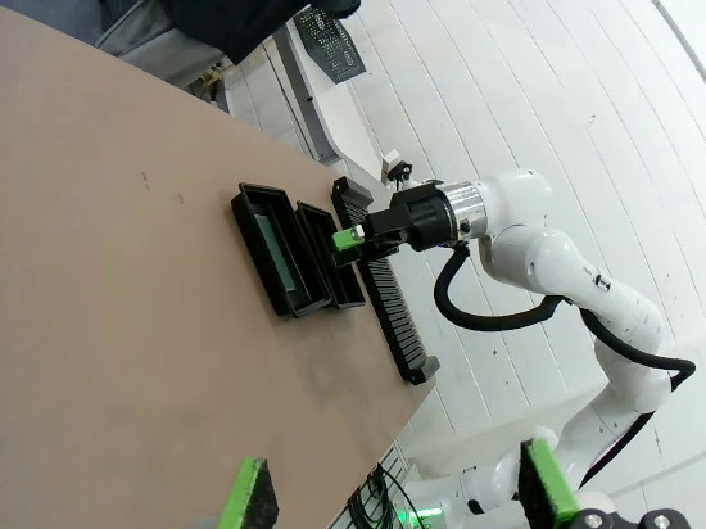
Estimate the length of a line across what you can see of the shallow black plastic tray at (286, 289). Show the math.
Real size ≈ 19.1 cm
Edges: (253, 185), (307, 313)
Size in the image = sqrt((307 - 253)^2 + (313 - 185)^2) = 139 px
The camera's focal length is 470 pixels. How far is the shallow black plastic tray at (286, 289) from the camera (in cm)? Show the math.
Depth = focal length * real size / size in the image = 470 * 19.1 / 139 = 64.6 cm
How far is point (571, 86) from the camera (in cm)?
197.6
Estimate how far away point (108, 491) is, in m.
0.256
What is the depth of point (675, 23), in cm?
179.9
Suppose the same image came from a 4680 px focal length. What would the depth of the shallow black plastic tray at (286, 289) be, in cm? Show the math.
Depth = focal length * real size / size in the image = 4680 * 19.1 / 139 = 643.1 cm
